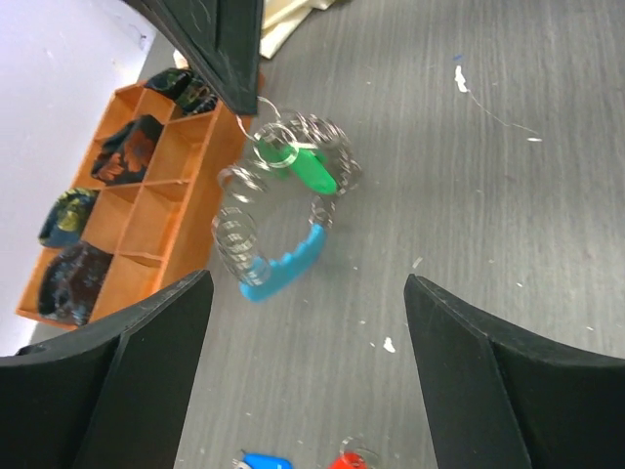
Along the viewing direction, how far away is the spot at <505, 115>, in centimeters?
29.9 centimeters
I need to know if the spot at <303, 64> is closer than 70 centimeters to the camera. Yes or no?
yes
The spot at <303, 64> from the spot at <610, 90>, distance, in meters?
0.305 meters
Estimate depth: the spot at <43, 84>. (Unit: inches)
22.7 inches
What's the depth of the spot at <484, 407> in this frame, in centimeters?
8.1 centimeters
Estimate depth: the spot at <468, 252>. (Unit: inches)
10.8 inches
